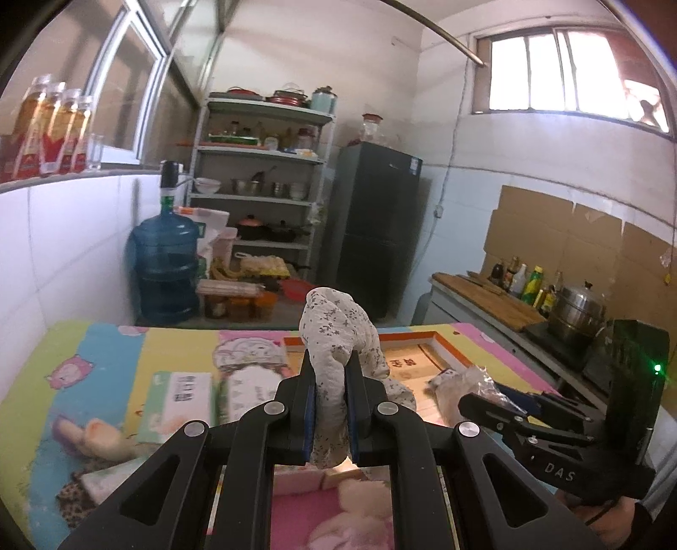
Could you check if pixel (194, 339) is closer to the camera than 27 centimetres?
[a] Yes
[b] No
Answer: b
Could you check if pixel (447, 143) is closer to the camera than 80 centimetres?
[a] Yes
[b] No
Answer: b
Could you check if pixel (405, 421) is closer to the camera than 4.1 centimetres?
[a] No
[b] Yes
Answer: a
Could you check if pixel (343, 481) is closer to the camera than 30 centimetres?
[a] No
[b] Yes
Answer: b
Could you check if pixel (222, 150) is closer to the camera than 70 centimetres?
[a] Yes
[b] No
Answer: b
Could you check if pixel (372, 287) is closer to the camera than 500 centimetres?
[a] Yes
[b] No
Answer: a
